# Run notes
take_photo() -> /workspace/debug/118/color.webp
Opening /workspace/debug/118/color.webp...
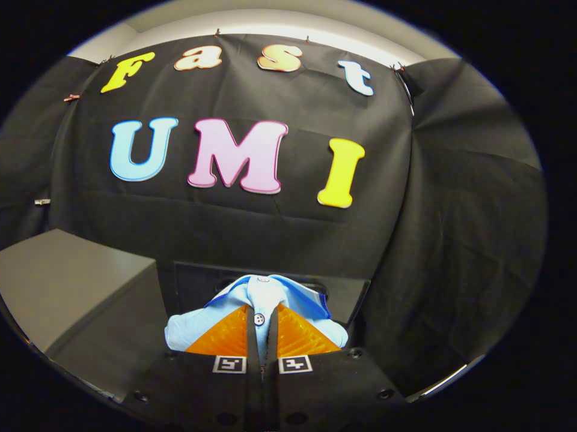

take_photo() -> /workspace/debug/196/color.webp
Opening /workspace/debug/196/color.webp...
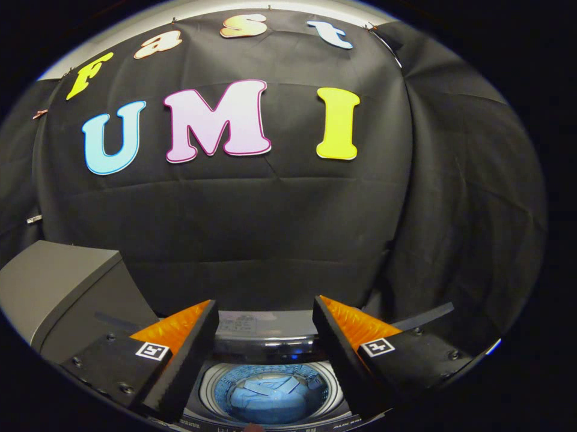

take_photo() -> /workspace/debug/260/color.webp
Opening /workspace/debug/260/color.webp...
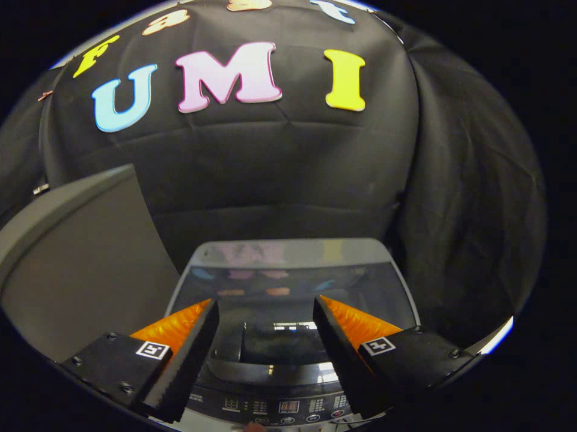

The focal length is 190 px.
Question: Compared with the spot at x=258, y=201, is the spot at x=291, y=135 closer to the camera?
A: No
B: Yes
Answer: B

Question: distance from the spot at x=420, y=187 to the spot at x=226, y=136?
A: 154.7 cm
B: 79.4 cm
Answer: B

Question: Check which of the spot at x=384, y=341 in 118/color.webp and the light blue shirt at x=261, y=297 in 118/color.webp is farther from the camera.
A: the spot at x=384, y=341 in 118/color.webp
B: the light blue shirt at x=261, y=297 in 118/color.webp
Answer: A

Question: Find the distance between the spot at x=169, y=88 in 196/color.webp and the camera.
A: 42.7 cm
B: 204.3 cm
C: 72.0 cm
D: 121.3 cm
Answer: A

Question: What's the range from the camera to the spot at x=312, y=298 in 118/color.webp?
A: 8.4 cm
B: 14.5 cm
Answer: B

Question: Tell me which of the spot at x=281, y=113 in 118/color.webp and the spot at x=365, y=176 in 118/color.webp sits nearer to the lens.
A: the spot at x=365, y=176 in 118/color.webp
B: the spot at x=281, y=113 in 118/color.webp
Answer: B

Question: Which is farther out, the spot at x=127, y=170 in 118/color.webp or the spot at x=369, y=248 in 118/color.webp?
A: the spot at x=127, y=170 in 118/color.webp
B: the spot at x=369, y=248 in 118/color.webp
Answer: B

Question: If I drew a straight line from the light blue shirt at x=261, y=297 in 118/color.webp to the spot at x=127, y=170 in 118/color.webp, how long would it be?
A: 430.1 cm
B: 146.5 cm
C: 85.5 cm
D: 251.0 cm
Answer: C

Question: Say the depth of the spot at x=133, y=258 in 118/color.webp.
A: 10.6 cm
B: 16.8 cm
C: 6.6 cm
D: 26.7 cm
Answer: D

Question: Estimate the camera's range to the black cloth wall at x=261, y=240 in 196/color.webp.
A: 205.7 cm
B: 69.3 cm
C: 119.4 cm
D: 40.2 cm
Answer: B

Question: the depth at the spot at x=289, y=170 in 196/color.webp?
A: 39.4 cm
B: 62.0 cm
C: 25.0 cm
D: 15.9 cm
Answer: B

